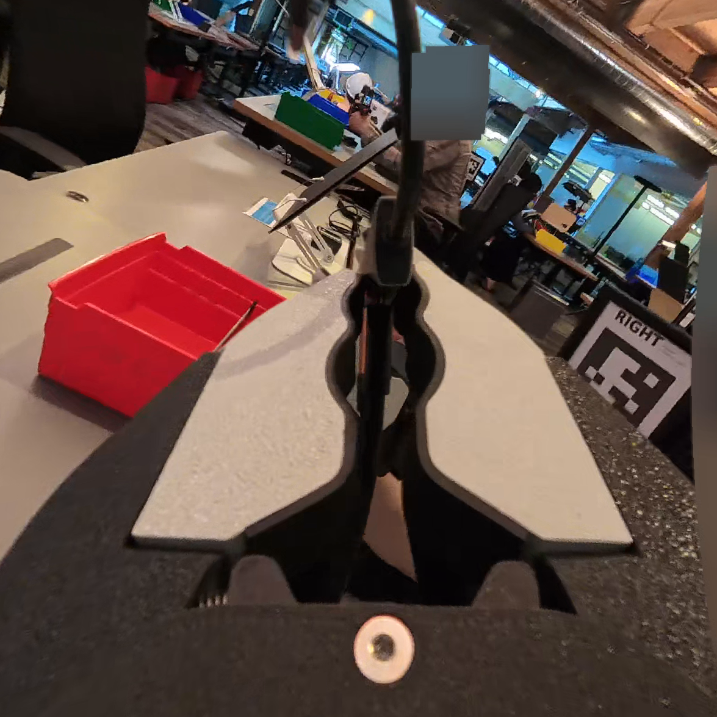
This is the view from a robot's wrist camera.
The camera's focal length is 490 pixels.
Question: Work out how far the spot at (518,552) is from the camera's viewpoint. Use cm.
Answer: 6.5 centimetres

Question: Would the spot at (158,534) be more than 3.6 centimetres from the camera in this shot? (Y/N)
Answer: Y

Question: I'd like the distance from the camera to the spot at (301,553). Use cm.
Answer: 7.6 centimetres

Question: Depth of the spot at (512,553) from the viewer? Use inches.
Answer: 2.6 inches

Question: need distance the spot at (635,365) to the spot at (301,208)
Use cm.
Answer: 65.1 centimetres

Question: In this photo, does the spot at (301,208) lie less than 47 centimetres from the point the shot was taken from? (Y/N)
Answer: N

